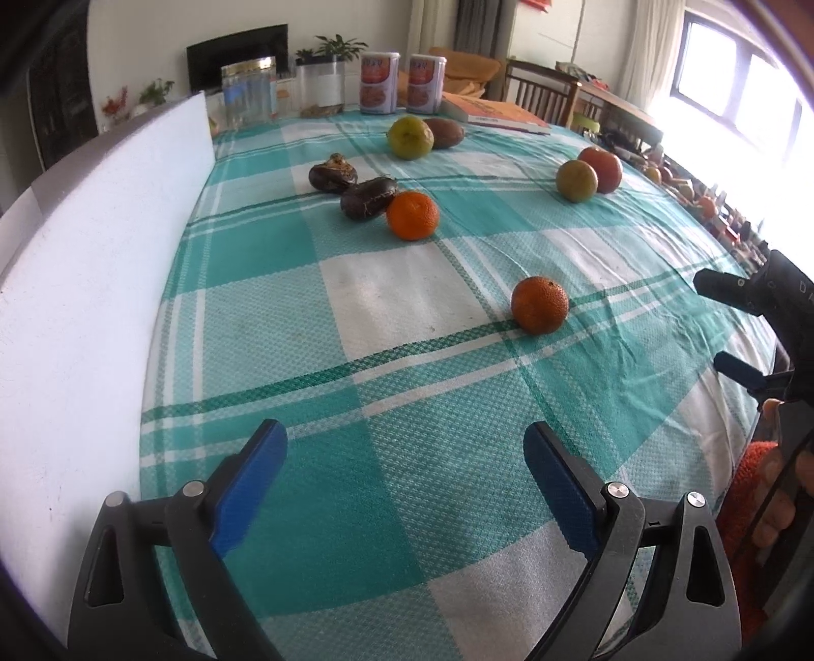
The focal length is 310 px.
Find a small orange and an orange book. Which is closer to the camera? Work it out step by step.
Small orange: pixel (413, 214), depth ≈ 19.1 cm
Orange book: pixel (464, 109), depth ≈ 44.1 cm
Compare the depths: 19.1 < 44.1
Closer: small orange
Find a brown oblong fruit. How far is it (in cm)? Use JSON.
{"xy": [447, 134], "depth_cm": 31.6}
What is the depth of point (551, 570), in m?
0.09
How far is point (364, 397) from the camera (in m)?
0.13
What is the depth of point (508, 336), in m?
0.16
